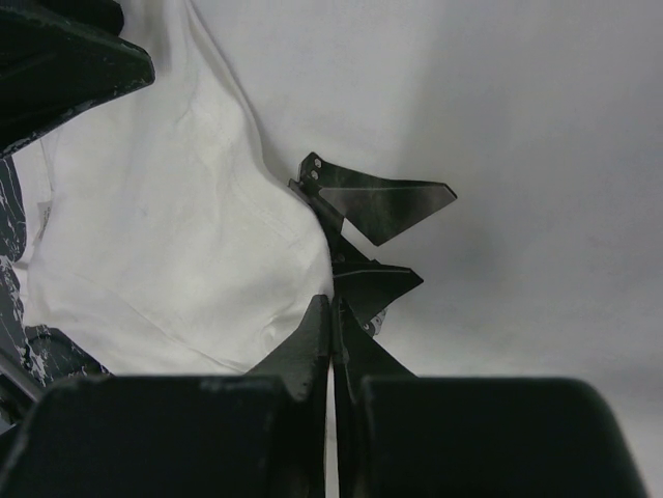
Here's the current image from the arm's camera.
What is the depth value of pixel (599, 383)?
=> Its depth is about 4.9 inches.
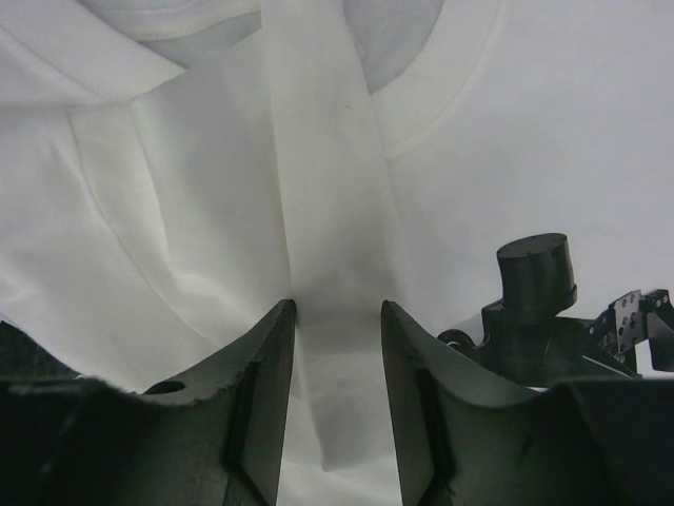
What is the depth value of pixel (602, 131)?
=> Its depth is about 7.5 inches.
